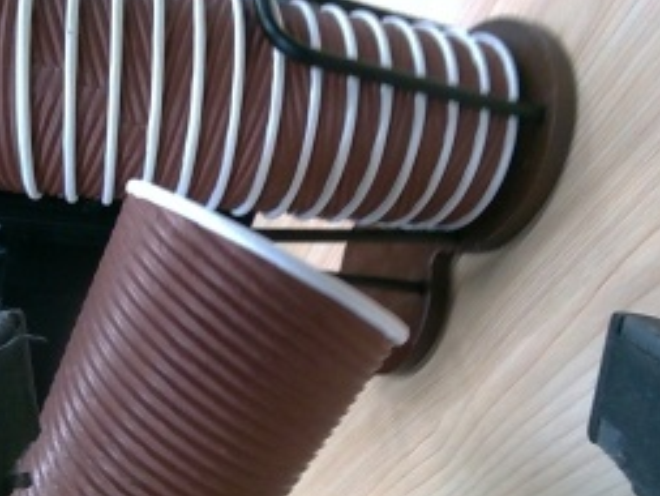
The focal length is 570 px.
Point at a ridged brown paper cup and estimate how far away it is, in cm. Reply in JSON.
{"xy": [230, 345], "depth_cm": 12.6}
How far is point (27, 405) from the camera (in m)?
0.08
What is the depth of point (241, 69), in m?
0.19
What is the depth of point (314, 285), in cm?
12.6
